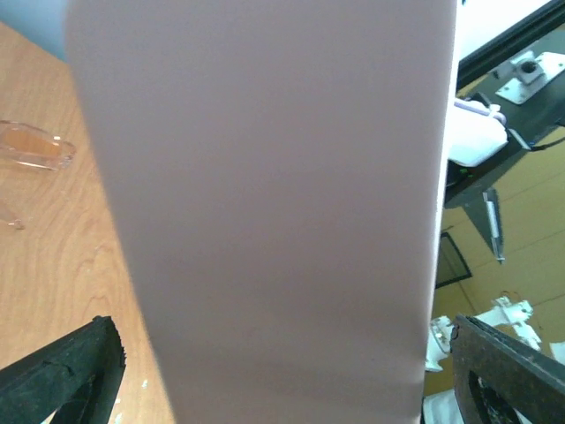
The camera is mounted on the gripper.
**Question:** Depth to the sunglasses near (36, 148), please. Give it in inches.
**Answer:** 15.2

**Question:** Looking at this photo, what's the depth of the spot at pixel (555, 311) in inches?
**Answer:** 50.8

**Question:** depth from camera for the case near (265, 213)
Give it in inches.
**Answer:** 2.8

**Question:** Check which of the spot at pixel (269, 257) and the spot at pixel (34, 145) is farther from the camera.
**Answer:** spot at pixel (34, 145)

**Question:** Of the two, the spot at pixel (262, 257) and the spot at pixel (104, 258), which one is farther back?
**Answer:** spot at pixel (104, 258)

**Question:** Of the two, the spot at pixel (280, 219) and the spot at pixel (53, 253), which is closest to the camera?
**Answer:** spot at pixel (280, 219)

